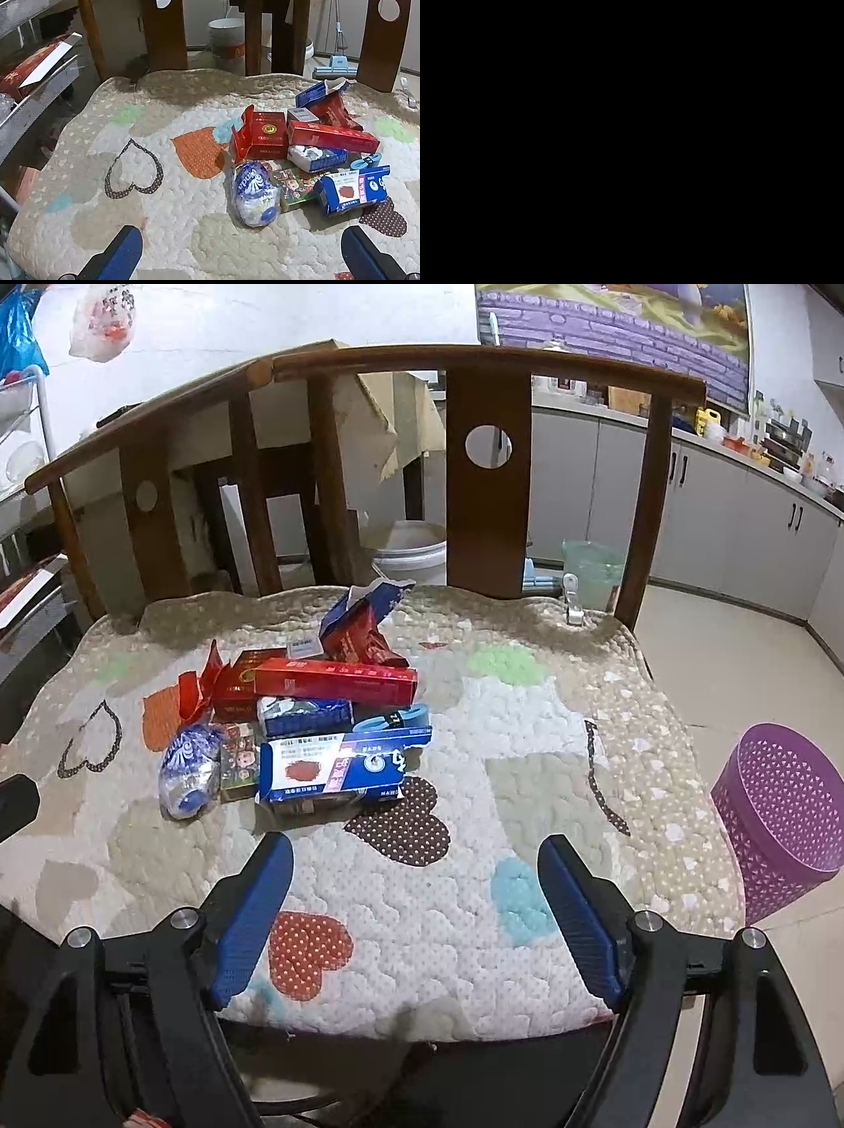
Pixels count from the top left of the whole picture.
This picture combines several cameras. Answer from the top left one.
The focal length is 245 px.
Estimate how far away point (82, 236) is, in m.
0.272
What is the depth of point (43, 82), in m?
0.366
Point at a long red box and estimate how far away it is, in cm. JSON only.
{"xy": [332, 135], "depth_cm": 32.6}
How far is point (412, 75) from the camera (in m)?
1.528
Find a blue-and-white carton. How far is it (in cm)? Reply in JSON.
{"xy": [353, 190], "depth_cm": 28.0}
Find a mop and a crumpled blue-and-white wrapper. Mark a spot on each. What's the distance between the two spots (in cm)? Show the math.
Mop: at (337, 61), depth ≈ 134.0 cm
Crumpled blue-and-white wrapper: at (255, 194), depth ≈ 28.5 cm
Gap in the image plane ≈ 85.5 cm
Depth gap = 134.0 − 28.5 = 105.5 cm
Distance = √(gap in the image plane² + depth gap²) = √(85.5² + 105.5²) = 135.8 cm
